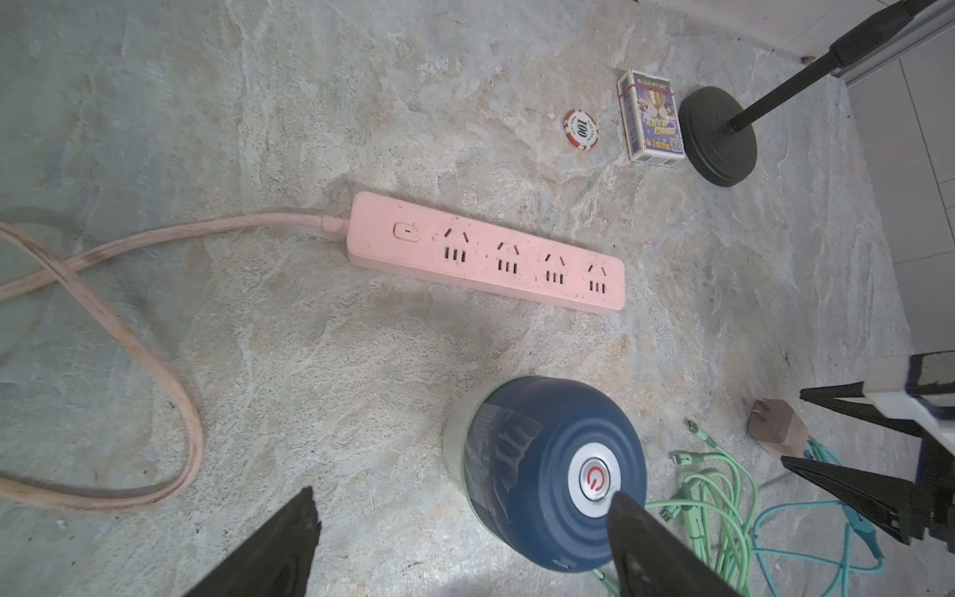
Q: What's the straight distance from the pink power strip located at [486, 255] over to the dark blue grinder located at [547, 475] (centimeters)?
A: 14.7 centimeters
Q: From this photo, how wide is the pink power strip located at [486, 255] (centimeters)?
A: 4.7 centimeters
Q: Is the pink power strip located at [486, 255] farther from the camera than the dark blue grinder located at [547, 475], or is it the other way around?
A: The pink power strip
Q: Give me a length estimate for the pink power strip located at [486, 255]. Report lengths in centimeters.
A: 22.2 centimeters
